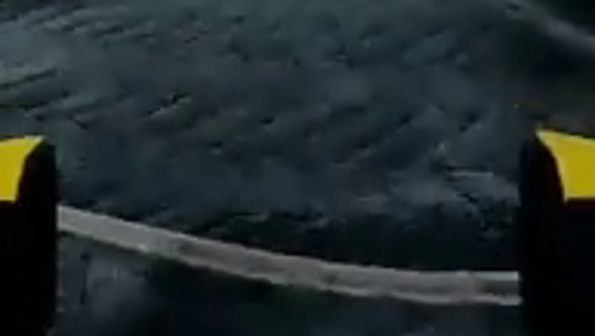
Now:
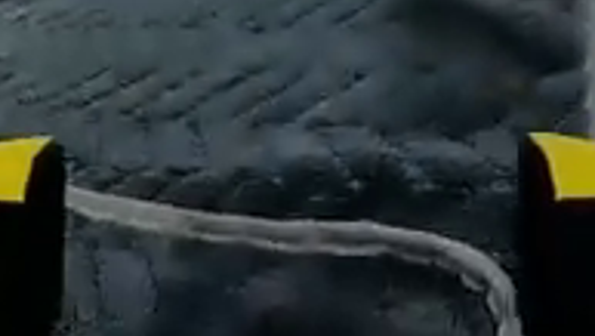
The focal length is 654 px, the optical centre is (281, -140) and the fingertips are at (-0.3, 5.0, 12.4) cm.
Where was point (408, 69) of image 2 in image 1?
[521, 114]
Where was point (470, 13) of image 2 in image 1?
[578, 60]
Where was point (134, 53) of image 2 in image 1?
[210, 80]
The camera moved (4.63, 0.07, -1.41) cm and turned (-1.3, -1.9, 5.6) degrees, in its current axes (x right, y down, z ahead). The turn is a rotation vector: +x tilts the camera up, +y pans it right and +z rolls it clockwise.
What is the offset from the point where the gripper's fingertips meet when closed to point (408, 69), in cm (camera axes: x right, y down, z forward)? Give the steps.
Match in image 1: (521, 114)
Lens distortion: too large to triangulate
Estimated depth ≈ 18.8 cm
Right of the camera ≈ 3.8 cm
Down from the camera ≈ 6.3 cm
From the fingertips = (right, down, depth) - fingertips = (3.8, 6.3, 18.8) - (-0.3, 5.0, 12.4) = (4.1, 1.3, 6.4) cm
Would the fingertips close on that exact spot? no
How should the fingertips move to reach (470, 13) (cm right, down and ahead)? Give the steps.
Match in image 1: (578, 60)
Lens distortion: too large to triangulate
Estimated depth ≈ 20.2 cm
Right of the camera ≈ 6.1 cm
Down from the camera ≈ 5.0 cm
From the fingertips = (right, down, depth) - fingertips = (6.1, 5.0, 20.2) - (-0.3, 5.0, 12.4) = (6.4, 0.0, 7.8) cm
Would the fingertips close on that exact spot? no
